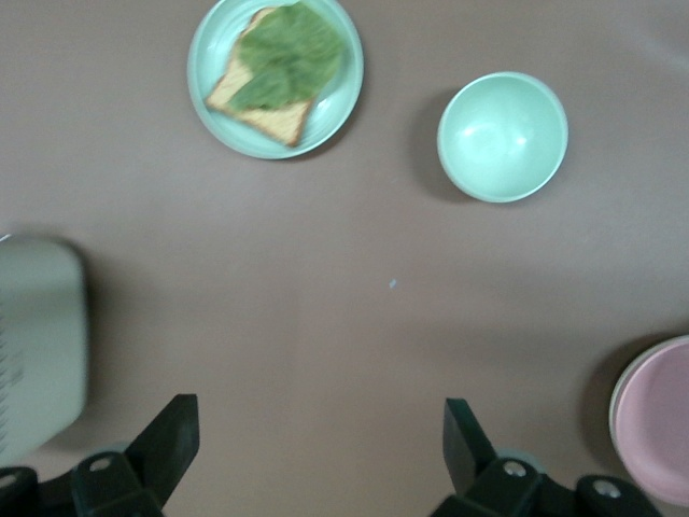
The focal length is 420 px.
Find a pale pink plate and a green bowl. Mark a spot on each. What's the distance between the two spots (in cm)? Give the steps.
Pale pink plate: at (649, 406), depth: about 48.1 cm
Green bowl: at (503, 131), depth: about 48.5 cm
Gap in the image plane: about 36.2 cm
Depth gap = 48.5 - 48.1 = 0.4 cm
Straight-line distance = sqrt(gap in the image plane^2 + depth gap^2) = sqrt(36.2^2 + 0.4^2) = 36.2 cm
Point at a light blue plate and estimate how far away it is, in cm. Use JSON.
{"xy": [226, 21], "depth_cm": 48.8}
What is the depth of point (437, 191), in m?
0.504
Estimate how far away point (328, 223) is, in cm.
51.4
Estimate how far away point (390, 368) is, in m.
0.527
